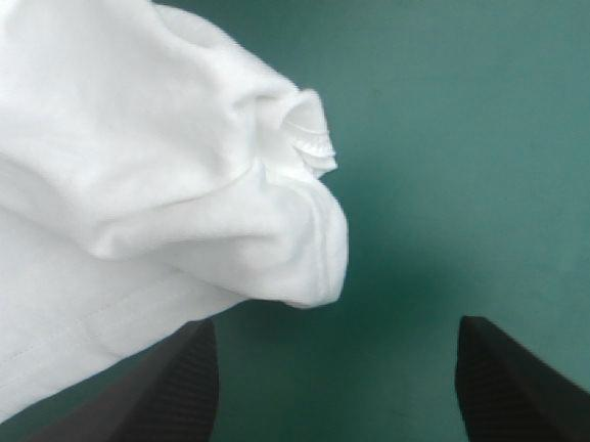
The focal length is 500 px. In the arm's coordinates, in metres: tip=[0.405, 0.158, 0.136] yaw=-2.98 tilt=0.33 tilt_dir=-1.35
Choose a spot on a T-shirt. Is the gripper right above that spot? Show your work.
T-shirt: pixel (165, 153)
Spot straight below the gripper: (332, 311)
Error right in the image ~ -0.048 m
Error up in the image ~ 0.049 m
Image right, in the arm's axes = (cos(yaw), sin(yaw)) = (cos(-2.98), sin(-2.98)) = (-0.987, -0.161)
Image up, in the arm's axes = (-sin(yaw), cos(yaw)) = (0.161, -0.987)
Move = error right * image right + error up * image up = -0.048 * (-0.987, -0.161) + 0.049 * (0.161, -0.987) = (0.055, -0.041) m
Target = tip + move = (0.405, 0.158) + (0.055, -0.041) = (0.460, 0.117) m
Distance to move = sqrt(0.055**2 + (-0.041)**2) = 0.069 m
Lined up (within 0.02 m)? 0.069 >= 0.02, so no
